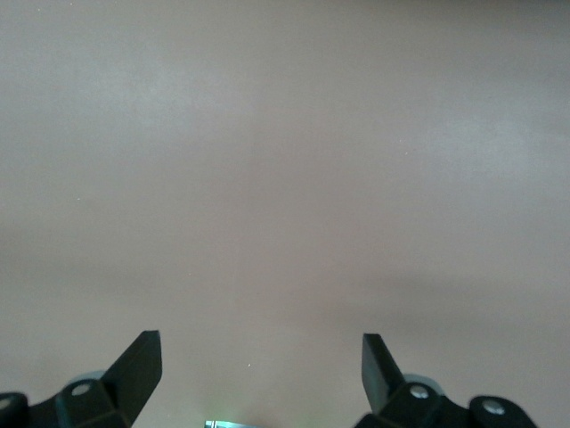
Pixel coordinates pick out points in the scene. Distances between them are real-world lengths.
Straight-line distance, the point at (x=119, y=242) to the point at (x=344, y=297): 0.415 m.
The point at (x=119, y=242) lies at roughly 0.614 m from the camera.
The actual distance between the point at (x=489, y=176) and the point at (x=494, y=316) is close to 0.257 m.
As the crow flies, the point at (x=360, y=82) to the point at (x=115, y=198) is 0.466 m.
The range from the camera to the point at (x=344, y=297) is 0.625 m.
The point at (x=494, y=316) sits 0.628 m from the camera.
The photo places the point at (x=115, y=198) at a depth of 0.603 m.
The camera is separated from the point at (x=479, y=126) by 0.582 m.
